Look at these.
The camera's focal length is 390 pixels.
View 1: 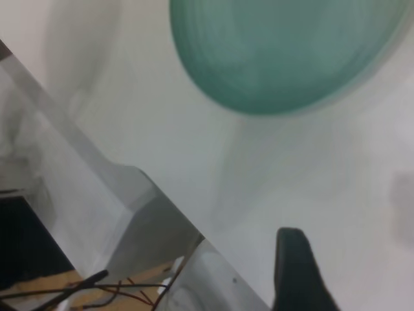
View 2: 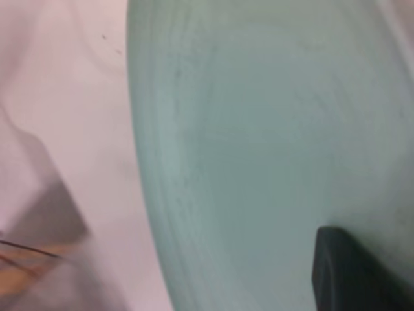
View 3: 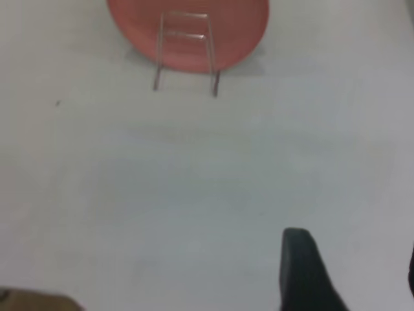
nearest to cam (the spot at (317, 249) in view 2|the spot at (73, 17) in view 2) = spot at (317, 249) in view 2
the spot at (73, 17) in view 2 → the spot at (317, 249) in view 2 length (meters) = 0.419
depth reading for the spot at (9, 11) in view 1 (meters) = 0.543
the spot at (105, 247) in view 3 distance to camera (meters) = 0.440
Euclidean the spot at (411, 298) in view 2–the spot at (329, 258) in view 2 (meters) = 0.025
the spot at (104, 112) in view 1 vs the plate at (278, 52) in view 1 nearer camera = plate at (278, 52) in view 1
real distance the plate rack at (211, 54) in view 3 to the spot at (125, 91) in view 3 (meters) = 0.130
